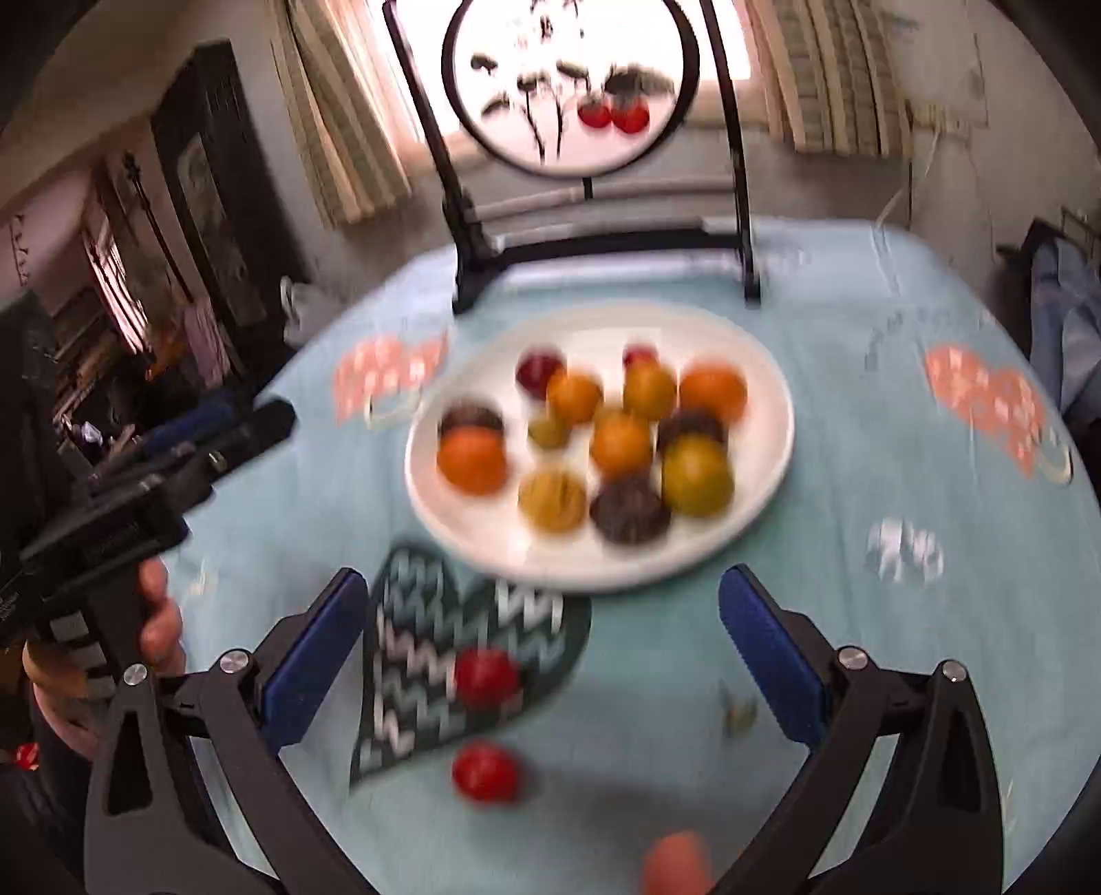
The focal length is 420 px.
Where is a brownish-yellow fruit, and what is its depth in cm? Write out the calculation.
Pixel: (647, 383)
Edges: (623, 387), (676, 394)
Size in the image = sqrt((676 - 623)^2 + (394 - 387)^2) = 53 px
Real size: about 3.5 cm
Depth = focal length * real size / size in the image = 420 * 3.5 / 53 = 27.7 cm
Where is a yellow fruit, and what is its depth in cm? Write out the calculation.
Pixel: (697, 476)
Edges: (698, 435), (698, 517)
Size in the image = 517 - 435 = 82 px
Real size: about 4.1 cm
Depth = focal length * real size / size in the image = 420 * 4.1 / 82 = 21.0 cm
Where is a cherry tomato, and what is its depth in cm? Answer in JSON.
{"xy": [483, 772], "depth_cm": 13.6}
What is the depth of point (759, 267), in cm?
41.1
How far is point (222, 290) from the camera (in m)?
1.352
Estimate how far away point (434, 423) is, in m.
0.305
